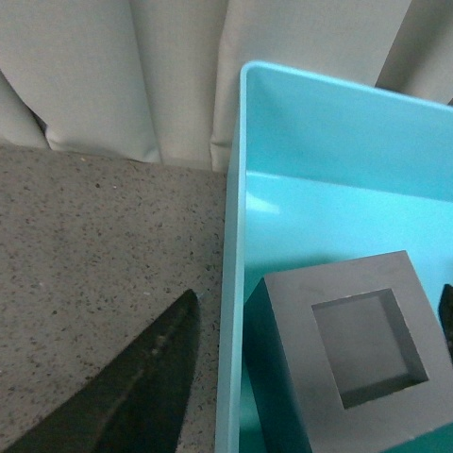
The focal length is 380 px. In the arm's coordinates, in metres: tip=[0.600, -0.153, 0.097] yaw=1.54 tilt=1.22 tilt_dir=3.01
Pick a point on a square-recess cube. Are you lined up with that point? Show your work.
Square-recess cube: at (345, 349)
Where the gripper would land if lowered vertically: (218, 427)
Offset right in the picture ≈ 0.046 m
Offset up in the picture ≈ 0.021 m
Picture right, in the arm's axes = (cos(yaw), sin(yaw)) = (cos(1.54), sin(1.54)) = (0.031, 1.000)
Picture up, in the arm's axes = (-sin(yaw), cos(yaw)) = (-1.000, 0.031)
Move = offset right * picture right + offset up * picture up = 0.046 * (0.031, 1.000) + 0.021 * (-1.000, 0.031) = (-0.020, 0.047) m
New position = tip + move = (0.600, -0.153) + (-0.020, 0.047) = (0.580, -0.106) m
Distance to move = sqrt((-0.020)^2 + 0.047^2) = 0.051 m
Lined up (within 0.02 m)? 0.051 >= 0.02, so no
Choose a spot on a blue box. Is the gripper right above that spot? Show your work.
Blue box: at (347, 170)
Where the gripper would land if lowered vertically: (218, 427)
Offset right in the picture ≈ 0.080 m
Offset up in the picture ≈ 0.192 m
Picture right, in the arm's axes = (cos(yaw), sin(yaw)) = (cos(1.54), sin(1.54)) = (0.031, 1.000)
Picture up, in the arm's axes = (-sin(yaw), cos(yaw)) = (-1.000, 0.031)
Move = offset right * picture right + offset up * picture up = 0.080 * (0.031, 1.000) + 0.192 * (-1.000, 0.031) = (-0.190, 0.086) m
New position = tip + move = (0.600, -0.153) + (-0.190, 0.086) = (0.410, -0.067) m
Distance to move = sqrt((-0.190)^2 + 0.086^2) = 0.209 m
Lined up (within 0.02 m)? 0.209 >= 0.02, so no
